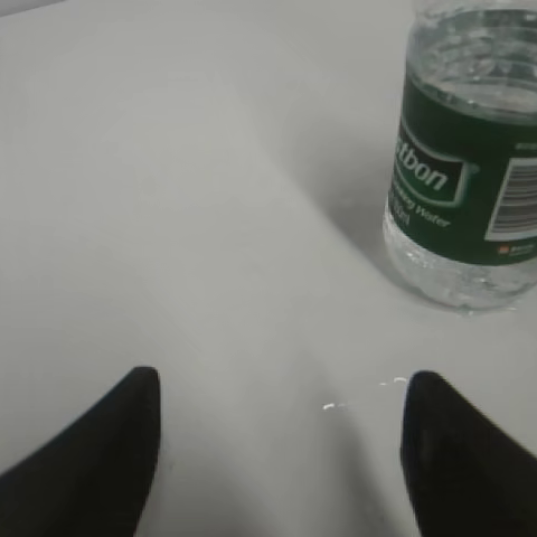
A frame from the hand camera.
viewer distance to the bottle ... 14.2 centimeters
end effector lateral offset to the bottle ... 5.2 centimeters to the right
